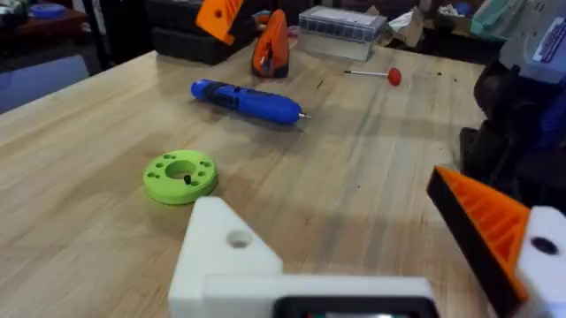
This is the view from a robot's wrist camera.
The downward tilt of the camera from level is 37°.
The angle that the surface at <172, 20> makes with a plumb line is 5°.
